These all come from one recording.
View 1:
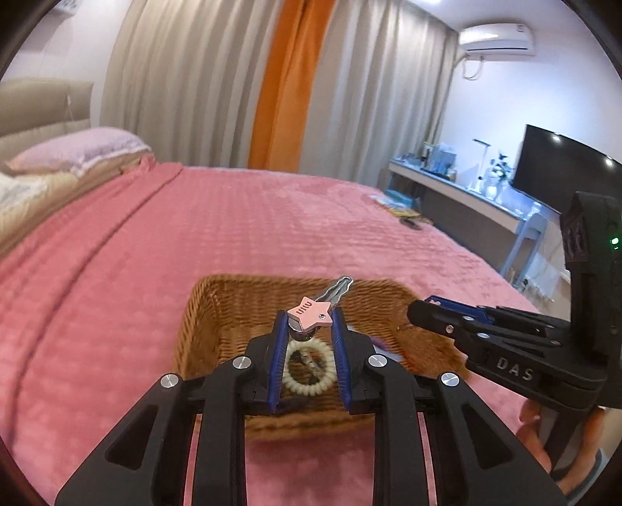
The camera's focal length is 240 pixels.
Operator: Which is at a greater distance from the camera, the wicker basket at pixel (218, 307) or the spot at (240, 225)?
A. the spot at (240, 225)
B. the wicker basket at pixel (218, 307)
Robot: A
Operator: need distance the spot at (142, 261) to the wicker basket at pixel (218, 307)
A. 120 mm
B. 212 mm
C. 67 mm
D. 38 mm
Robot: B
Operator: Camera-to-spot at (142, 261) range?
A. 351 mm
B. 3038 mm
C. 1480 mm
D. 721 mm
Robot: A
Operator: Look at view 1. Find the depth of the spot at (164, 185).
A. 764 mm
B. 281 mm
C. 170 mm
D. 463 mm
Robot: A
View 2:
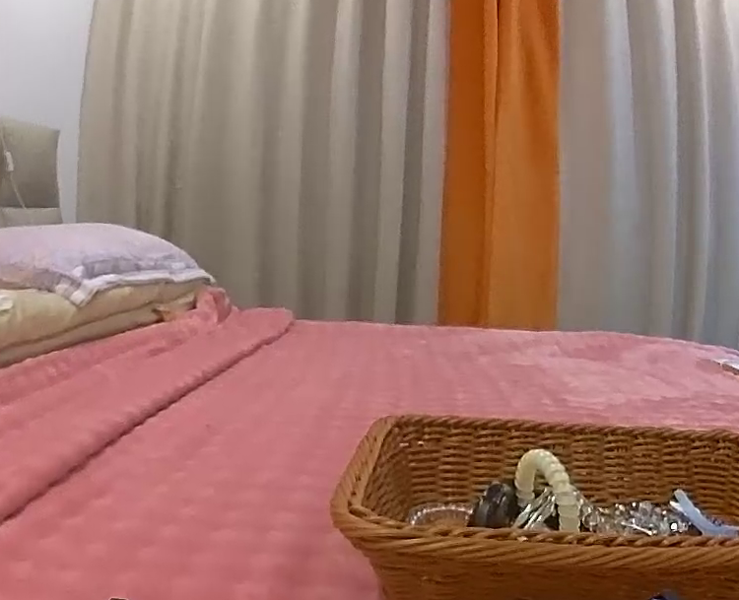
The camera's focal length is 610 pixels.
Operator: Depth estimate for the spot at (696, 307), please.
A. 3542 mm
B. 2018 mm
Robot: B
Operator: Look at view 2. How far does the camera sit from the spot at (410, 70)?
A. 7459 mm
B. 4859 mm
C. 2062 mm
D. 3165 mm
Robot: C
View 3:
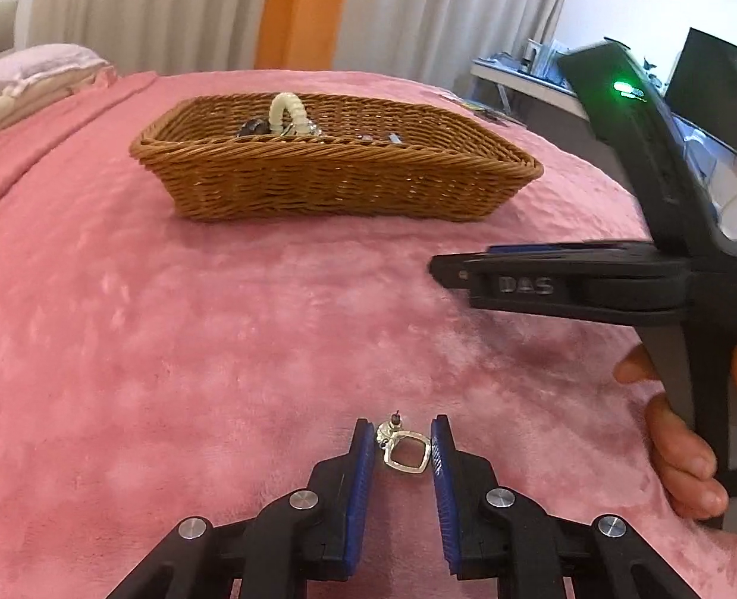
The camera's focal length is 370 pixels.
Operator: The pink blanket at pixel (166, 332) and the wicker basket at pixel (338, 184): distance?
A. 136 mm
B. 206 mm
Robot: A
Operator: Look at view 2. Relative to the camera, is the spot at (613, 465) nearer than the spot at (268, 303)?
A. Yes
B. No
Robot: A
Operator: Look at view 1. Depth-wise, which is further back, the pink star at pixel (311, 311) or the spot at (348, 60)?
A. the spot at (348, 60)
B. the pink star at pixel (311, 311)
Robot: A
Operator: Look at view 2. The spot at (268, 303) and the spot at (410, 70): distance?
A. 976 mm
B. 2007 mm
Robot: A
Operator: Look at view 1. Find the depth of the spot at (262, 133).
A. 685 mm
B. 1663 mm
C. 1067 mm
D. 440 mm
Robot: B
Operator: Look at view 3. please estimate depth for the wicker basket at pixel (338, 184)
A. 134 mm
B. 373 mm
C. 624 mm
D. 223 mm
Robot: D
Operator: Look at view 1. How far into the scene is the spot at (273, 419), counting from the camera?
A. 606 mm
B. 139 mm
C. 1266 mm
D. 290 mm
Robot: B
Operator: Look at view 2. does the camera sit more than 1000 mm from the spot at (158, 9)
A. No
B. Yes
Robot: B
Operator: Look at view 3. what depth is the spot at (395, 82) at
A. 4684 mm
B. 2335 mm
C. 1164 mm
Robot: C
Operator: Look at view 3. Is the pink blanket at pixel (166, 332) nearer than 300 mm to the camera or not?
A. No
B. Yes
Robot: B
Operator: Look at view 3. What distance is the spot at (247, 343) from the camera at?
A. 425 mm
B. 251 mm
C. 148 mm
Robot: C
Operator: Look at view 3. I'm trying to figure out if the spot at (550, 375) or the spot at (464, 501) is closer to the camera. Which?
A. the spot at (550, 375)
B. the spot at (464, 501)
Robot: B
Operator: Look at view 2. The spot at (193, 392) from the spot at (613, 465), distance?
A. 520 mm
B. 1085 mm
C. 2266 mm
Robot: A
